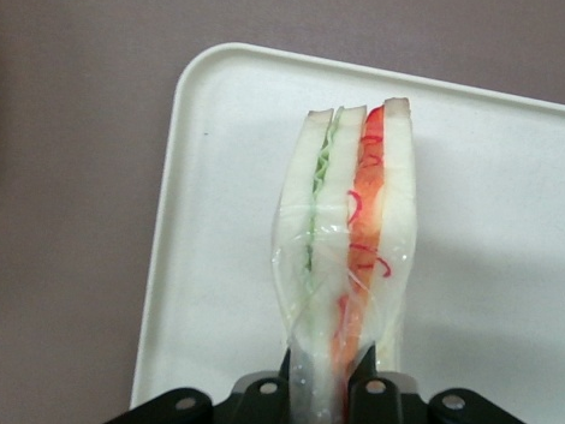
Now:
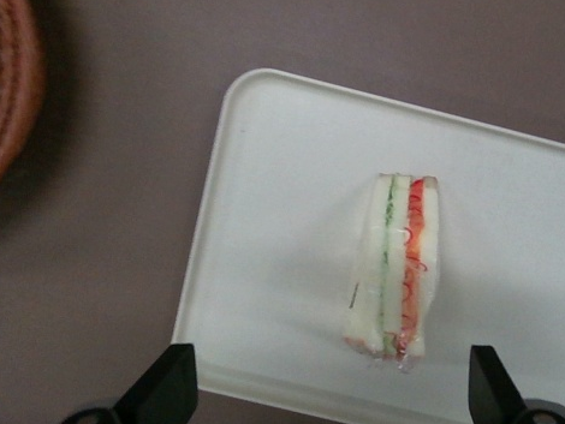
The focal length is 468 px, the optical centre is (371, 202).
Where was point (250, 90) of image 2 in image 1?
[212, 76]
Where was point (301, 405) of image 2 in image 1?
out of view
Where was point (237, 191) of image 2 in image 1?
[204, 216]
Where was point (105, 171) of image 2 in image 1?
[26, 197]
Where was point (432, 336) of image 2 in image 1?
hidden
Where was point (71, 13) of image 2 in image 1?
out of view
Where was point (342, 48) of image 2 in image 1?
[337, 9]
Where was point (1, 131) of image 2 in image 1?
out of view
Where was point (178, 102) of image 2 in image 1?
[118, 98]
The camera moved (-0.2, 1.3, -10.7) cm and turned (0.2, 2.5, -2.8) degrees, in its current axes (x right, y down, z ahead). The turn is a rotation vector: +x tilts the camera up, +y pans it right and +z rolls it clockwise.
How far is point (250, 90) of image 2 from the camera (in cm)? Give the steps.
Same point in image 1: (212, 76)
Lens distortion: small
Without the rotation = (212, 76) rotated by (-0.2, -2.5, 2.8) degrees = (195, 68)
Parallax in x = 195 − 250 = -55 px
Pixels from centre = 195 − 371 = -176 px
Depth = (focal length × move right − pixels from centre × move ahead) ÷ parallax = (468 × (-0.2) − (-176) × (-10.7)) ÷ (-55) = (-93.6 − 1883.2) ÷ (-55) = -1976.8 ÷ (-55) = 35.9 cm
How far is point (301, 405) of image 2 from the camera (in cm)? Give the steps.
Same point in image 1: out of view, so can't triangulate
Depth ≈ 39.2 cm
